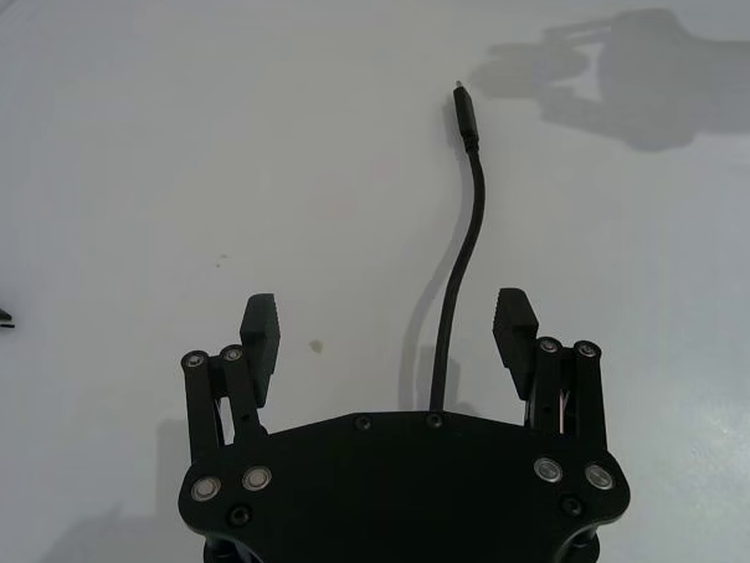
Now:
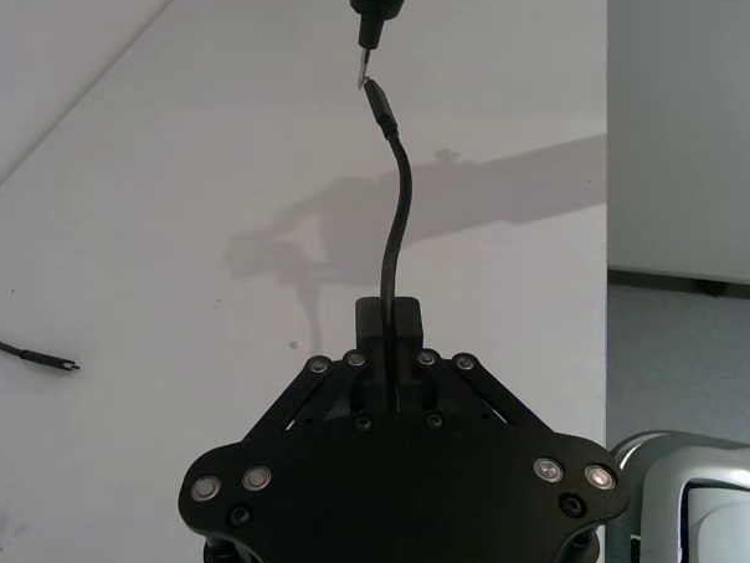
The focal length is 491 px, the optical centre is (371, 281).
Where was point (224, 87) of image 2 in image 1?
out of view
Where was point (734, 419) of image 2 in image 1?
out of view
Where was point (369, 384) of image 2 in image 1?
moved
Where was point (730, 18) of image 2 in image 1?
out of view
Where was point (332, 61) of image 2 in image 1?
out of view
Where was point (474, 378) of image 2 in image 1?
on the gripper
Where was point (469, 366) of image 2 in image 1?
on the gripper
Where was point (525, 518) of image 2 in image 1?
on the gripper
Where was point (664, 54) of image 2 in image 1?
out of view
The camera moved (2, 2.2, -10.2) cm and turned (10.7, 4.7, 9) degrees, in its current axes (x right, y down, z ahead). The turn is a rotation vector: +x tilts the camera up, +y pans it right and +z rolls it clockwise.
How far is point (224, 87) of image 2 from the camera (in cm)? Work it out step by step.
Match in image 1: out of view, so can't triangulate
Estimated depth ~ 44.1 cm
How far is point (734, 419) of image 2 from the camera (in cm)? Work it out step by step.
Match in image 1: out of view, so can't triangulate
Estimated depth ~ 88.3 cm
